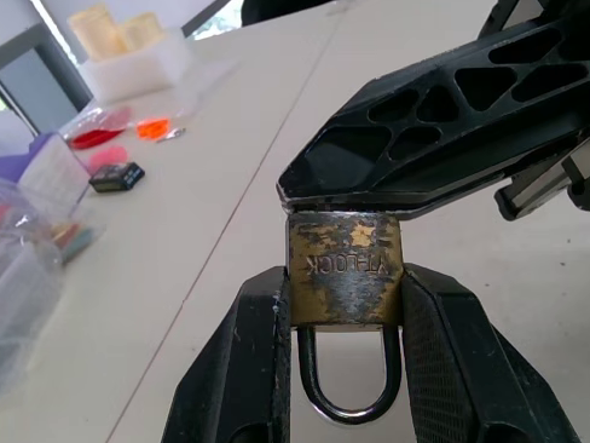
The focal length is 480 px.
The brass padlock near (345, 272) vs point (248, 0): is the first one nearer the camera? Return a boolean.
true
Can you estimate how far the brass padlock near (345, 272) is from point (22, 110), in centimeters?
99.0 centimeters
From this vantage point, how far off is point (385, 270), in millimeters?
94 millimeters
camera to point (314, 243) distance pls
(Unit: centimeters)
9.7 centimeters
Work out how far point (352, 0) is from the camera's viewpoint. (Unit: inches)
26.3 inches
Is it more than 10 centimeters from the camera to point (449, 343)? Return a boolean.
false
